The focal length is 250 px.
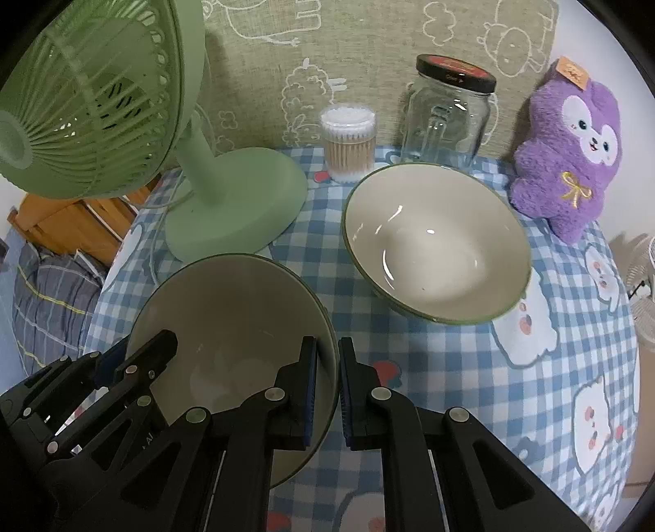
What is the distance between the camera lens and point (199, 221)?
0.23 metres

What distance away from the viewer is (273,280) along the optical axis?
0.14 m

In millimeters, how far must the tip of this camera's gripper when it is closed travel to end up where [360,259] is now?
51

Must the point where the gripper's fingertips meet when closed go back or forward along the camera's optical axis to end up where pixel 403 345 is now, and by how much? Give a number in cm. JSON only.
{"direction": "forward", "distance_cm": 4.7}

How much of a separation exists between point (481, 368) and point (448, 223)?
11.6 cm

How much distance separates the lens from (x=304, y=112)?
10.01 inches

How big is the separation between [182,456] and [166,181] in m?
0.39

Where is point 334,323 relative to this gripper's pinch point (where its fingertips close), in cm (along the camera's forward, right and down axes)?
(6.0, 0.5, -0.5)

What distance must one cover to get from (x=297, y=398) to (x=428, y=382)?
124 mm

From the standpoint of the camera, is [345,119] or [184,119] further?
[345,119]

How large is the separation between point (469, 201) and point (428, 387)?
5.57 inches

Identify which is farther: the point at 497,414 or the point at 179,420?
the point at 497,414

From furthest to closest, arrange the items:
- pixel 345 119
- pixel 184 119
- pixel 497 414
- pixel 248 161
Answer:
pixel 248 161 → pixel 345 119 → pixel 497 414 → pixel 184 119

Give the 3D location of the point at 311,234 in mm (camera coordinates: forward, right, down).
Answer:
(229, -13, -43)

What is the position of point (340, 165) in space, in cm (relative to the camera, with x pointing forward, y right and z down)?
(24.2, 1.6, -12.0)

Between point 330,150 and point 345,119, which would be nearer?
point 345,119

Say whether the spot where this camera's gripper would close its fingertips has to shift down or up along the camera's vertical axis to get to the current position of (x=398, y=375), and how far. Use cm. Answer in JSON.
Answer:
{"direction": "down", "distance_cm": 3.1}

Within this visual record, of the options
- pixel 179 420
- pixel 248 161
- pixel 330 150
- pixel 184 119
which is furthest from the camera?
pixel 248 161

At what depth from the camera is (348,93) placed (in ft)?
0.75

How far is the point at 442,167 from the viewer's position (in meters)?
0.17

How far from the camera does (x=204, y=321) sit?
15.2 cm

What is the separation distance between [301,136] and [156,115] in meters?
0.24

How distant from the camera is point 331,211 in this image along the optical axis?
0.24 metres

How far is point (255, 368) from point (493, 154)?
14.84 inches

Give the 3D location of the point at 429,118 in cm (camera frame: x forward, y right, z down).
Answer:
(16.3, 8.5, -13.3)

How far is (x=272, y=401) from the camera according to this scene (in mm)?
74

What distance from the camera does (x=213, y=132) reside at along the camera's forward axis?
0.910 feet
